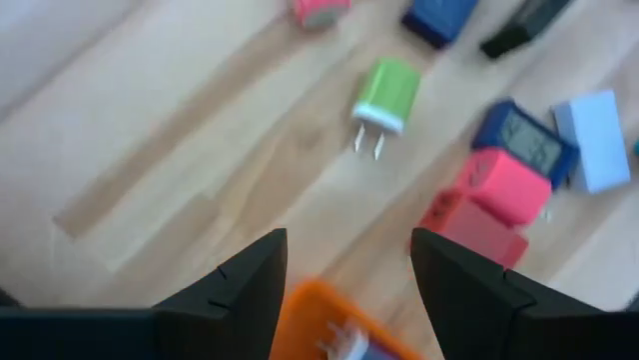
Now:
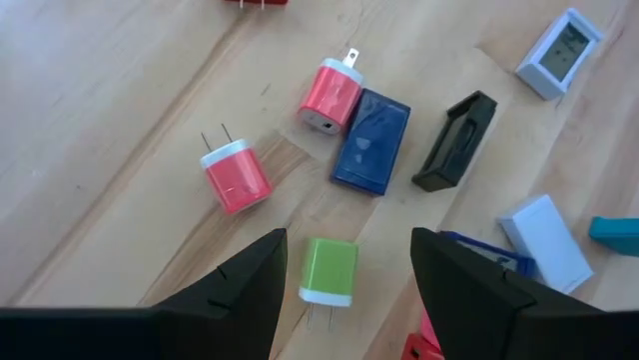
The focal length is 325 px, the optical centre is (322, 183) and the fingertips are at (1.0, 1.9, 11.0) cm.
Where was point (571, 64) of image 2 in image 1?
out of view
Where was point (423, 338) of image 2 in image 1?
[456, 191]
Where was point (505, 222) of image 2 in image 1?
[560, 109]
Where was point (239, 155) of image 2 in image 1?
out of view
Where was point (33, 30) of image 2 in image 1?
out of view
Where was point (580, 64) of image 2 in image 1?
out of view
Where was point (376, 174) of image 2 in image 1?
[451, 20]
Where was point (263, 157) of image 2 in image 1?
out of view
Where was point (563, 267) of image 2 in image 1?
[605, 166]
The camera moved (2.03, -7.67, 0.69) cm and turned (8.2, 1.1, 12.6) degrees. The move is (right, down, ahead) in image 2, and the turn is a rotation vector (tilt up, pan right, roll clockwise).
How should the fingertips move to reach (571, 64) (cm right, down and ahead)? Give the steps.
Match in image 1: out of view, so can't triangulate
Depth ≈ 23.5 cm
Right of the camera ≈ 18.3 cm
Down from the camera ≈ -8.7 cm
Offset = (right, down, depth) - fingertips = (18.3, -8.7, 23.5) - (1.0, 1.9, 11.0) = (17.3, -10.6, 12.5) cm
Is that point where the fingertips would close? no
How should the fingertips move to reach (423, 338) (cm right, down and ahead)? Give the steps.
Match in image 1: (456, 191)
Lens distortion: small
With the camera's turn undone = (456, 191) rotated by (-8.2, -1.1, -12.6) degrees = (453, 208)
Shift in y = 208 - 338 = -130 px
Pixels from centre = 208 - 183 = 25 px
Depth = (focal length * move down - pixels from centre * move ahead) / shift = (325 * (-7.67) - 25 * 0.69) / (-130) = (-2492.75 - 17.25) / (-130) = -2510 / (-130) = 19.3 cm
Right of the camera = (x - centre x) * depth / focal length = (423 - 322) * 19.3 / 325 = 6.0 cm
Down from the camera = (y - centre y) * depth / focal length = (338 - 183) * 19.3 / 325 = 9.2 cm
Offset = (right, down, depth) - fingertips = (6.0, 9.2, 19.3) - (1.0, 1.9, 11.0) = (5.0, 7.3, 8.3) cm
Is that point where the fingertips would close? no
